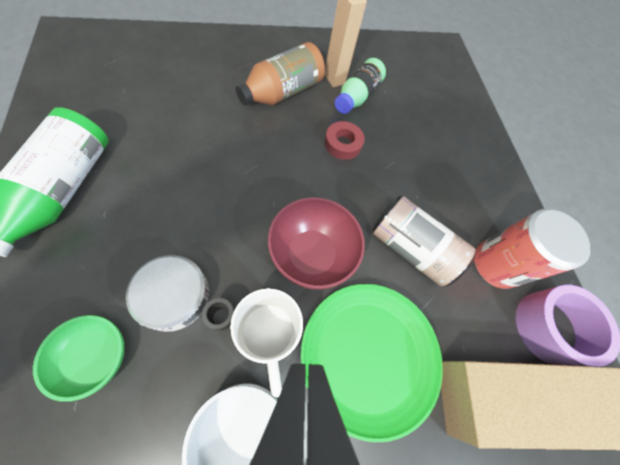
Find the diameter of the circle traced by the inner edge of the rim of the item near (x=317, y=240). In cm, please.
11.6 cm
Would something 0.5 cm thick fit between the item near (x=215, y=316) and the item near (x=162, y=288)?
yep
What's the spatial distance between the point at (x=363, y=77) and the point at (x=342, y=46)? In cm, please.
6.0 cm
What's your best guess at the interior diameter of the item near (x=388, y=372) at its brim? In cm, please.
16.4 cm
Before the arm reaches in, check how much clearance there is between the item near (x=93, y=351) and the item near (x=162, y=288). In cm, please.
2.0 cm
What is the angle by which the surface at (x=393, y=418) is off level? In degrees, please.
30°
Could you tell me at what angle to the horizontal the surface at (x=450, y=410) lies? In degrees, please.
90°
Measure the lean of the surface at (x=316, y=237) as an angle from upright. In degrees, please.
90°
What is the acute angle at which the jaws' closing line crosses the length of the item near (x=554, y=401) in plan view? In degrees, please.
1°
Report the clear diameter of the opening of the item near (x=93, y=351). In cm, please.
7.6 cm
